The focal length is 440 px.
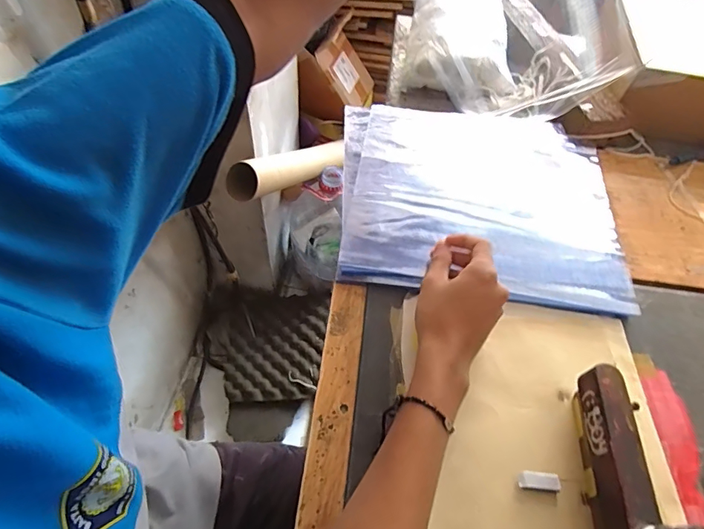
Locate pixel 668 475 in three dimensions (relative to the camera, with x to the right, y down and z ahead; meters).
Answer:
(0.262, 0.174, 0.360)

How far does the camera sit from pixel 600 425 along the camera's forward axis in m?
0.335

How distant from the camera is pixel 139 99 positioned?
0.223 meters

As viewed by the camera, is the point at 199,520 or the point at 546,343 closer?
the point at 546,343

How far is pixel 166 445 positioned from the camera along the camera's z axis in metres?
0.565

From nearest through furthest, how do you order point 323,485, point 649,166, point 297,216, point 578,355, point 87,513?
point 87,513 → point 323,485 → point 578,355 → point 649,166 → point 297,216

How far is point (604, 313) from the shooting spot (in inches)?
17.48

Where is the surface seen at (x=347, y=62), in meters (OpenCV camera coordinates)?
(-0.013, -0.645, 1.394)

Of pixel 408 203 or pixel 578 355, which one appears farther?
pixel 408 203

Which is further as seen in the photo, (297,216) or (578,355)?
(297,216)

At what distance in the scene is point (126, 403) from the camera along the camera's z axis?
1000 mm

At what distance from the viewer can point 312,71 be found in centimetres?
130.1

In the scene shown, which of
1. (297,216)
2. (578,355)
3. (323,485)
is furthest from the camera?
(297,216)

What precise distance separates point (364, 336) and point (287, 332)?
0.928m

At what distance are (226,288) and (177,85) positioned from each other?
115.0 centimetres

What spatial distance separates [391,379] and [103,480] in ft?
0.749

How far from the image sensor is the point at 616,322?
17.52 inches

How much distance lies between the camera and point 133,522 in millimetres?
308

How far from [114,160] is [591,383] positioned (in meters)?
0.375

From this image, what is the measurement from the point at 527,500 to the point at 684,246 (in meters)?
0.379

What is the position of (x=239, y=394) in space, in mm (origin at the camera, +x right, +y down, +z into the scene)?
(-312, 359, 1208)

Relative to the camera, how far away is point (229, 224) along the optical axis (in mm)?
1148

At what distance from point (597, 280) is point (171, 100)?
43.7 cm
